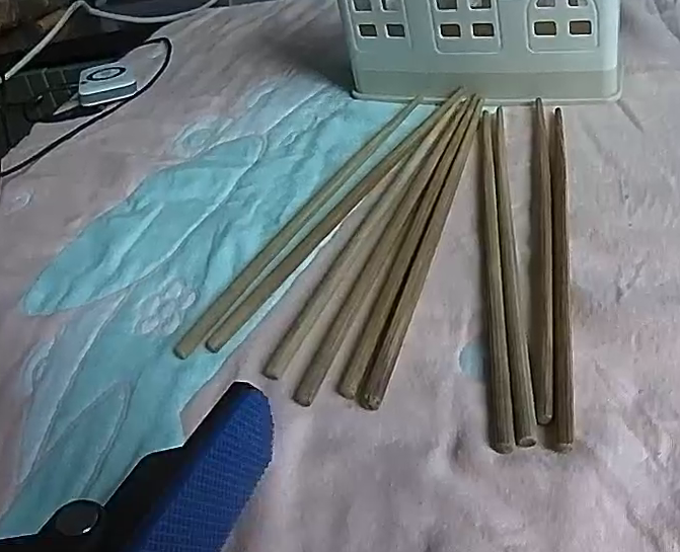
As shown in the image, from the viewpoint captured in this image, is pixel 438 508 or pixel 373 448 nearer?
pixel 438 508

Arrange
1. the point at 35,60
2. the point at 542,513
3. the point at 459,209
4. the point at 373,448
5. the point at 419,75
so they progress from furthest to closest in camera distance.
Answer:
the point at 35,60
the point at 419,75
the point at 459,209
the point at 373,448
the point at 542,513

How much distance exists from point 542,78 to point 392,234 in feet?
0.519

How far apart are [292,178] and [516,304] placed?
179 mm

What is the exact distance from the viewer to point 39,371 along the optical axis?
32.1cm

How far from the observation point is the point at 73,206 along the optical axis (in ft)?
1.442

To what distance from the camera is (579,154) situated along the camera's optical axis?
334 mm

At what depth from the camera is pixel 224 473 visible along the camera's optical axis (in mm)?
101

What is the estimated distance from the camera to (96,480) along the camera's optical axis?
10.23 inches

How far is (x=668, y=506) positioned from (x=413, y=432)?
0.324 feet

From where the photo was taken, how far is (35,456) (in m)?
0.278

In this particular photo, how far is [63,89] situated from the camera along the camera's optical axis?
100.6 cm

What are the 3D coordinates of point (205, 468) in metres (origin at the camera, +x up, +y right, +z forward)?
(-0.030, -0.022, 0.094)

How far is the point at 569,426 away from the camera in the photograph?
0.212m

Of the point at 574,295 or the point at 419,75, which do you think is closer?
the point at 574,295

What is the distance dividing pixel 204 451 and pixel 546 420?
0.159 meters

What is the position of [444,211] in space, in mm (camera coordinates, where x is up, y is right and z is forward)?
(34, 54, 320)

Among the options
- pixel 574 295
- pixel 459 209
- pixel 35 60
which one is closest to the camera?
pixel 574 295

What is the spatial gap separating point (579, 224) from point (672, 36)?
25.1cm

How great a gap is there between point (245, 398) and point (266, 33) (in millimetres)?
563

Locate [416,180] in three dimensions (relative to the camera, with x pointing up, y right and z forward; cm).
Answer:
(5.3, 4.2, 34.7)

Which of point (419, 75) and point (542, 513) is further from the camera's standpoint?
point (419, 75)

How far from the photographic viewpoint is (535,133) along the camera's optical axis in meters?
0.359
